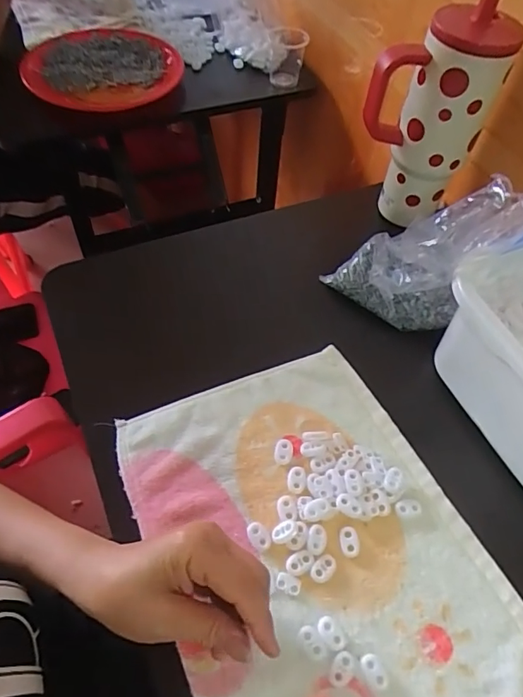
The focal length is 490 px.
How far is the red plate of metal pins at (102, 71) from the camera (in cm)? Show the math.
Edge pixels: (19, 70), (185, 70)
Actual size: about 25.4 cm
Size in the image = 185 - 19 = 166 px
Depth = focal length * actual size / size in the image = 490 * 25.4 / 166 = 75.0 cm
